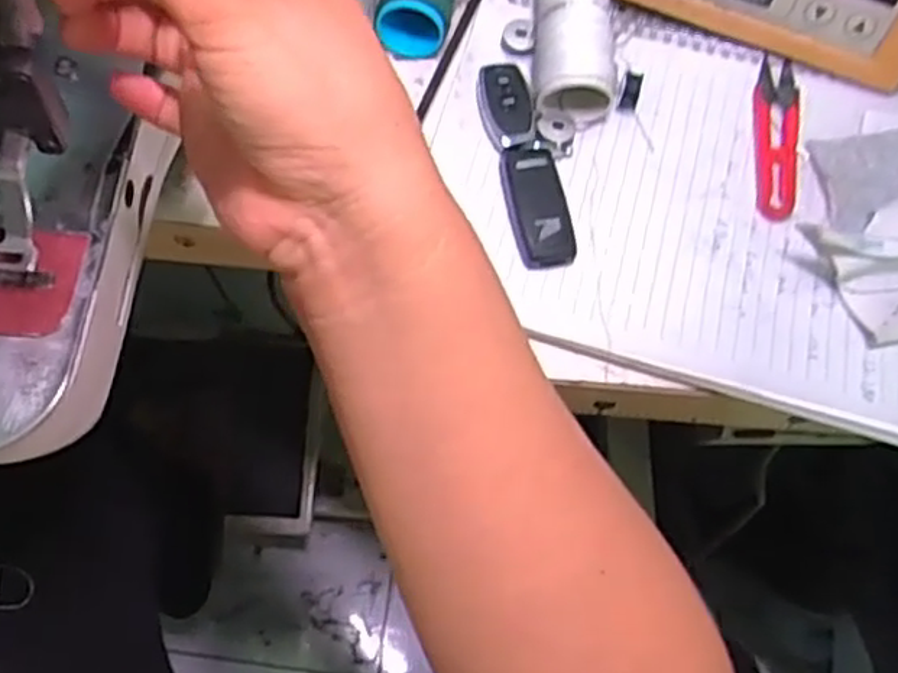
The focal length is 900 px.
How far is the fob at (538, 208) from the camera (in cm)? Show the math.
Edge pixels: (522, 147), (552, 269)
Real span ≈ 6.5 cm
Span in pixels = √((552 - 522)² + (269 - 147)²) = 126 px
Distance = focal length × real span / span in pixels = 900 × 6.5 / 126 = 46.4 cm
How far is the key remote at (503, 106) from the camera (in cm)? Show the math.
Edge pixels: (496, 63), (515, 147)
Real span ≈ 4.7 cm
Span in pixels = √((515 - 496)² + (147 - 63)²) = 86 px
Distance = focal length × real span / span in pixels = 900 × 4.7 / 86 = 49.2 cm
